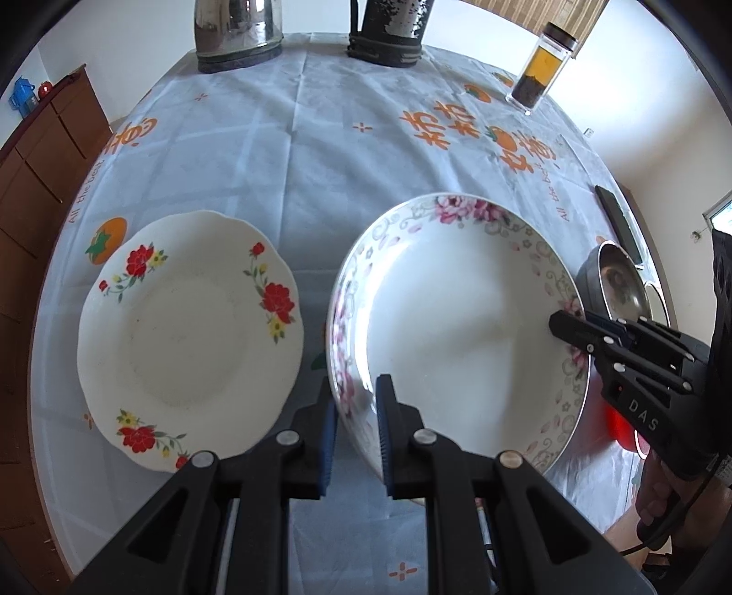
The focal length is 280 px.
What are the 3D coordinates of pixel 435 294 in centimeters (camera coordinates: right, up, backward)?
(4.5, 1.0, -15.7)

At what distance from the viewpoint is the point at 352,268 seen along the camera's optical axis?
0.127 m

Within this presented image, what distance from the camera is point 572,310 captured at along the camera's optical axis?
5.89 inches

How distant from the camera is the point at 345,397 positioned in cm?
11.1

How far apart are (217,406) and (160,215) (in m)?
0.179

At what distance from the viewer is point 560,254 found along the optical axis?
0.249m

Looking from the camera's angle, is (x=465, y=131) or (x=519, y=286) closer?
(x=519, y=286)

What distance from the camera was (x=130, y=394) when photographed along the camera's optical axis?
14.3cm

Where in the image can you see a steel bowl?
(617, 284)

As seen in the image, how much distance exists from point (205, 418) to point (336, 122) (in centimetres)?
30.7

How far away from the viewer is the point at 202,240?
6.87 inches

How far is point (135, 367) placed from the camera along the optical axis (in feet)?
0.515

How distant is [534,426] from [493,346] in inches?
2.46

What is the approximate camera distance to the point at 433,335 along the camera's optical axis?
0.154 meters

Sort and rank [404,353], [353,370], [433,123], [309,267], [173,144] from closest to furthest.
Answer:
1. [353,370]
2. [404,353]
3. [309,267]
4. [173,144]
5. [433,123]

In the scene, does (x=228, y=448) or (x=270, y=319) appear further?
(x=270, y=319)

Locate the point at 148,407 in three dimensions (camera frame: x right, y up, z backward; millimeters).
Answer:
(-146, -66, -146)

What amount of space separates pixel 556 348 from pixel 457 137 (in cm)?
27.5
